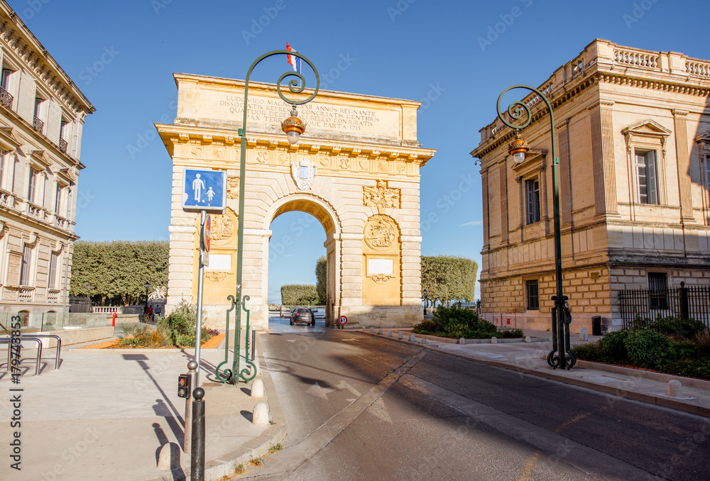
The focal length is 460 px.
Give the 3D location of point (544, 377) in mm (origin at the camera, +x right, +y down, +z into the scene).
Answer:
(4543, 3282, 11141)

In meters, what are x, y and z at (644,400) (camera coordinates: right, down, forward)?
(5.28, 2.92, 8.46)

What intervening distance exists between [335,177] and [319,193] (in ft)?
5.13

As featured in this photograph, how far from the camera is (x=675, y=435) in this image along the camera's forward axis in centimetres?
627

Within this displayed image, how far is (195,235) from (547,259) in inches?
807

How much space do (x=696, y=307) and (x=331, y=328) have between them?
1883cm

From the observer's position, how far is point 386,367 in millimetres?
12320

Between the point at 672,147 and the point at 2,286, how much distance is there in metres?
34.8

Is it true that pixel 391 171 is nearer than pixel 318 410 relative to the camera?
No

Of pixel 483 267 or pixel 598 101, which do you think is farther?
pixel 483 267

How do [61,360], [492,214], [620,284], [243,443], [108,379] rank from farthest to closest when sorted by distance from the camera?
[492,214], [620,284], [61,360], [108,379], [243,443]

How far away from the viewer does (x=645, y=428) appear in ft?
21.8

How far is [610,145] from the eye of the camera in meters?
22.8

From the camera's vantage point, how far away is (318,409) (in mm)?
7539

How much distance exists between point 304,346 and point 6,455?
1292 cm

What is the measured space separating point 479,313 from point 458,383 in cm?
2706

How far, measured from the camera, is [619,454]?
5418 mm

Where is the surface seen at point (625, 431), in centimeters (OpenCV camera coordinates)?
(375, 265, 642)

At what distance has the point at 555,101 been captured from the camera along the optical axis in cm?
2597

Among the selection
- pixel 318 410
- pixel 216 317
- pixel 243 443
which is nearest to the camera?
pixel 243 443

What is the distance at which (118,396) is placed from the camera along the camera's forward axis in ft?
25.3

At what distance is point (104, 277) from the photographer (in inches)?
1818

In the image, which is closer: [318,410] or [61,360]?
[318,410]
